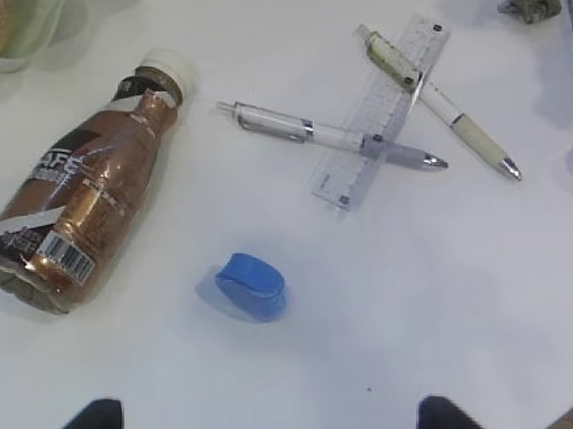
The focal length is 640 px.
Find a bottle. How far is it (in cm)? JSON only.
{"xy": [49, 249], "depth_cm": 31.0}
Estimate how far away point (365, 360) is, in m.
0.36
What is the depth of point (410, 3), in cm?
45.5
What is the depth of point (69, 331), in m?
0.35
